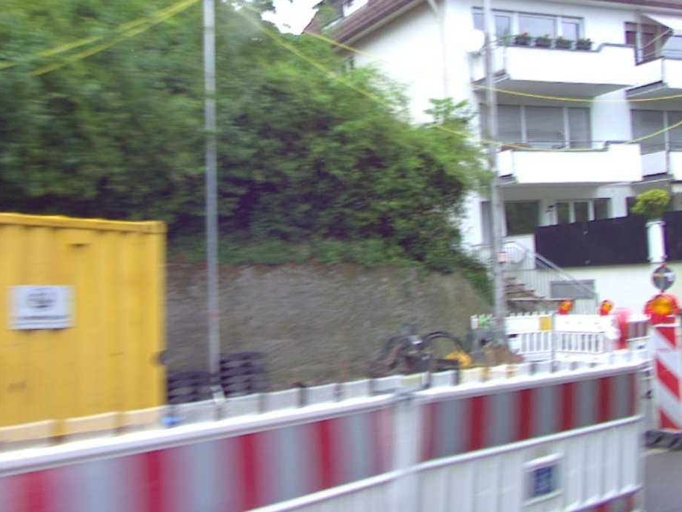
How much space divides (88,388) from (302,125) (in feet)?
25.4

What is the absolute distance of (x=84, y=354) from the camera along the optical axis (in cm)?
712

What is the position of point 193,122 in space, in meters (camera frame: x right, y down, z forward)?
(-2.15, -1.88, 10.67)

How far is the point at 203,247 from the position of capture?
1167 centimetres

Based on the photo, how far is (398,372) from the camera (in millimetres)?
12186

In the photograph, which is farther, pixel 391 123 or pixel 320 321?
pixel 391 123

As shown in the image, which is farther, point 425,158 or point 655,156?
point 655,156

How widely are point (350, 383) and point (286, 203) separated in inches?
126

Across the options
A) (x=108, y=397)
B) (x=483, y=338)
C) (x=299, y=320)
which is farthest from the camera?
(x=483, y=338)

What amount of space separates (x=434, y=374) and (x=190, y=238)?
4.23 meters

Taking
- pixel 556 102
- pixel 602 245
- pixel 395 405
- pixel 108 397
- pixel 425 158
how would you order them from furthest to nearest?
1. pixel 556 102
2. pixel 602 245
3. pixel 425 158
4. pixel 395 405
5. pixel 108 397

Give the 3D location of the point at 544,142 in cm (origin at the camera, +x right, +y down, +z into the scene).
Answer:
(618, -337, 2471)

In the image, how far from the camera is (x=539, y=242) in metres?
22.9

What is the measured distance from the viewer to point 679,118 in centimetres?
2745

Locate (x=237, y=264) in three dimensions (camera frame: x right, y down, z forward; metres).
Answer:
(-1.69, 0.13, 11.98)

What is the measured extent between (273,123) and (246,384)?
4.18m

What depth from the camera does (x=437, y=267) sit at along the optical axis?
49.4ft

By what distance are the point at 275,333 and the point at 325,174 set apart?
119 inches

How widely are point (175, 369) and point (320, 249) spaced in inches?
158

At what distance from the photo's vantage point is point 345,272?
1351 centimetres

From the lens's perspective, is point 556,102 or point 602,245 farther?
point 556,102

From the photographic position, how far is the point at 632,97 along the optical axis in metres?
26.1

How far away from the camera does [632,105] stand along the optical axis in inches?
1027
